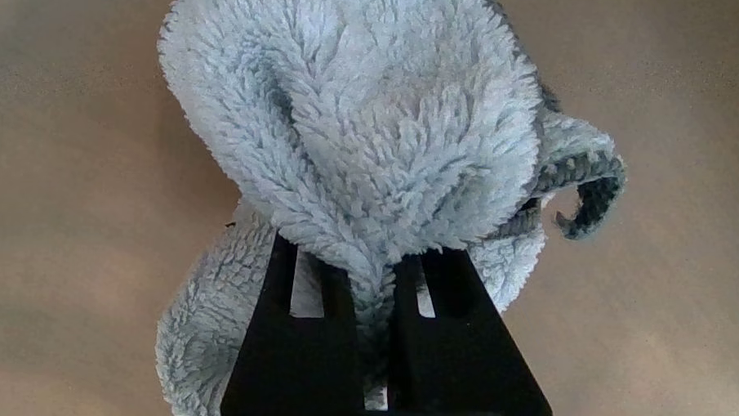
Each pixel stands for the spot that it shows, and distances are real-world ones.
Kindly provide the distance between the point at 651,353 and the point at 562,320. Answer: 0.065 metres
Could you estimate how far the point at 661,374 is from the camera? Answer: 0.318 metres
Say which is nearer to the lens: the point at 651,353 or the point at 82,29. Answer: the point at 82,29
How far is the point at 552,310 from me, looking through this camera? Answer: 0.279 metres
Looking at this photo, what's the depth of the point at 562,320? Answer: 0.283 metres
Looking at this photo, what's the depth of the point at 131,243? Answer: 0.190 metres
